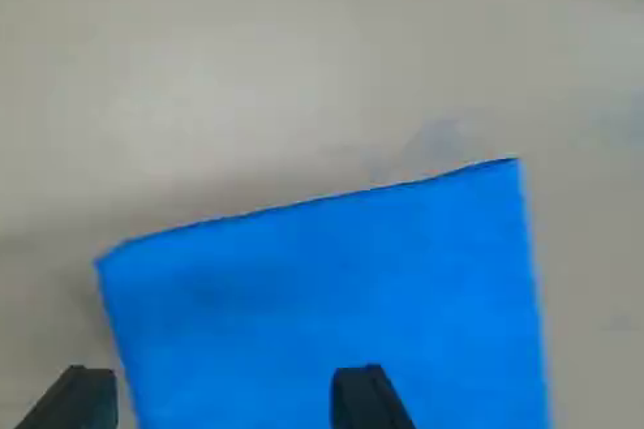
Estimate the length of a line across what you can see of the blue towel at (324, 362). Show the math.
Real size ≈ 37.5 cm
Opposite edges: (135, 402), (537, 318)
Size in pixels = √((537 - 135)² + (402 - 318)²) = 411 px
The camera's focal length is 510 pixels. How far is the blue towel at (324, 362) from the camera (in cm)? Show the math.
Depth = focal length × real size / size in pixels = 510 × 37.5 / 411 = 46.5 cm
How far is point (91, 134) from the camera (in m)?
0.41
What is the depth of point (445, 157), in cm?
44.3
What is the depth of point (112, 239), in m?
0.43
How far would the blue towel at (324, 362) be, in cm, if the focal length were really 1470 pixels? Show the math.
Depth = focal length × real size / size in pixels = 1470 × 37.5 / 411 = 134.1 cm
